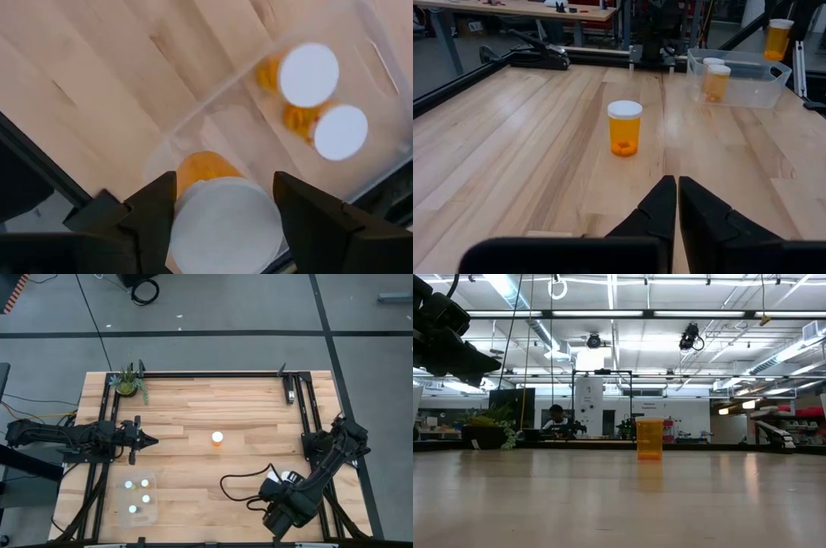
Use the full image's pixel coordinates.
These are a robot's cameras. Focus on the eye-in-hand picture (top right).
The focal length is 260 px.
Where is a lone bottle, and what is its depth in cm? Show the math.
Pixel: (625, 127)
Opposite edges: (625, 100), (625, 156)
Size in pixels = 156 − 100 = 56 px
Actual size ≈ 7.8 cm
Depth = focal length × actual size ÷ size in pixels = 260 × 7.8 ÷ 56 = 36.2 cm
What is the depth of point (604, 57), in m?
0.745
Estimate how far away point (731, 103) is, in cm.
55.7
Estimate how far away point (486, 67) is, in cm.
60.6
